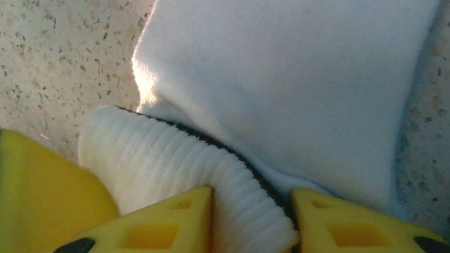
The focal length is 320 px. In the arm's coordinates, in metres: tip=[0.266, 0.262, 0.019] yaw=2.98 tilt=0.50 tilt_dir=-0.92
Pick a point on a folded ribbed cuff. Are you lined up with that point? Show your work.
Folded ribbed cuff: at (230, 192)
Spot straight below the gripper: (252, 204)
Error right in the picture ≈ -0.003 m
Error up in the picture ≈ 0.007 m
Picture right, in the arm's axes = (cos(yaw), sin(yaw)) = (cos(2.98), sin(2.98)) = (-0.987, 0.161)
Picture up, in the arm's axes = (-sin(yaw), cos(yaw)) = (-0.161, -0.987)
Move = error right · picture right + error up · picture up = -0.003 · (-0.987, 0.161) + 0.007 · (-0.161, -0.987) = (0.002, -0.007) m
Goal = tip + move = (0.266, 0.262) + (0.002, -0.007) = (0.268, 0.255) m
Length of the move = √(0.002² + (-0.007)²) = 0.007 m
Lined up (within 0.02 m)? 0.007 < 0.02, so yes
